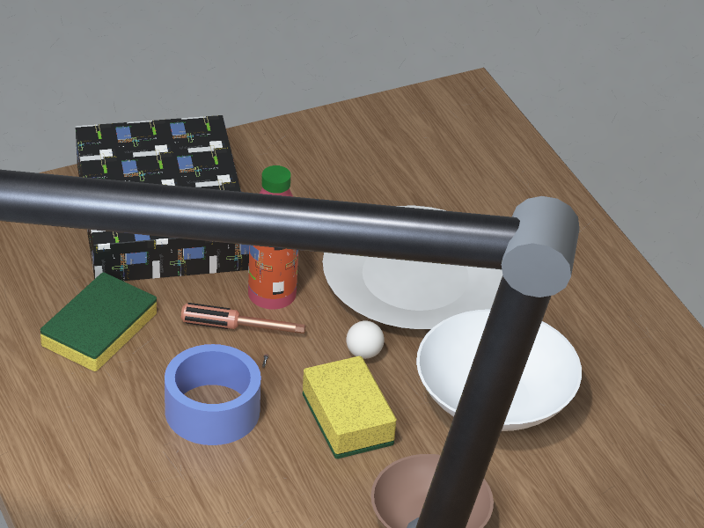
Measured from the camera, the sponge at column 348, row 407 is 6.9 ft away.
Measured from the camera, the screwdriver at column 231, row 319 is 7.2 ft away.
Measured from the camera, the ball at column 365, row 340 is 7.1 ft away.
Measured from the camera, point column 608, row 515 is 6.7 ft away.
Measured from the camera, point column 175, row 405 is 6.8 ft away.
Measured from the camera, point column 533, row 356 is 7.2 ft away.
